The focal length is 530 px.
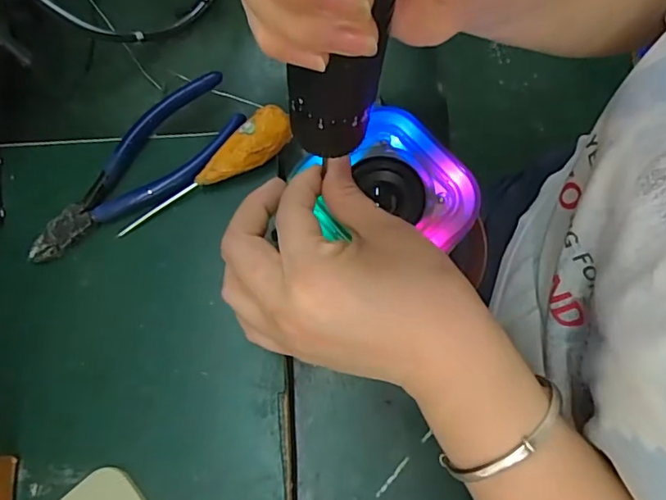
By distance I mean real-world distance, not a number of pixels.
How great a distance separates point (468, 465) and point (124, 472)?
18.4cm

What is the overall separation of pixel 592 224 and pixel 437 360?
116 mm

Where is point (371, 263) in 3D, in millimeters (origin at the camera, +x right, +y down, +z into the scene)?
(16, 6, 224)

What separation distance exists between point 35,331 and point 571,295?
1.027ft

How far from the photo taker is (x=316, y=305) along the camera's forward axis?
0.727 feet

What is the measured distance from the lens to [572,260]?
0.970 feet

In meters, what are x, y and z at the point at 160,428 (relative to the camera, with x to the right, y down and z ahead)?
(-0.097, 0.100, 0.299)

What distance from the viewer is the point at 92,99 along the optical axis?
374 millimetres

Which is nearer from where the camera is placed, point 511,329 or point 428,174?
point 428,174

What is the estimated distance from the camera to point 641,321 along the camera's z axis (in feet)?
0.740

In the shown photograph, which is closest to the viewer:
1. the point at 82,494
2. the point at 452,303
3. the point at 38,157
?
the point at 452,303

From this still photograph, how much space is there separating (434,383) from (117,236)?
210 mm

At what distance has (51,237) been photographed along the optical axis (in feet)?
1.048

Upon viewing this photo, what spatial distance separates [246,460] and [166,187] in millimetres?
165

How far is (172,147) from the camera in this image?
1.130 ft

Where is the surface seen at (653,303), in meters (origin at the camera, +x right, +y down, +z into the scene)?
(0.134, 0.022, 0.223)

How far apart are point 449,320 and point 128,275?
19.8cm

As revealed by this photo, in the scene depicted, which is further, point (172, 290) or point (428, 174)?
point (172, 290)

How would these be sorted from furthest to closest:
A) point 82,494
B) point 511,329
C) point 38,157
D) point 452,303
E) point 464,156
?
point 464,156 → point 511,329 → point 38,157 → point 82,494 → point 452,303

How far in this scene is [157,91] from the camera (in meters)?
0.376

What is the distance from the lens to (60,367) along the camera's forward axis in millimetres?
311

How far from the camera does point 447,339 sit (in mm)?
232
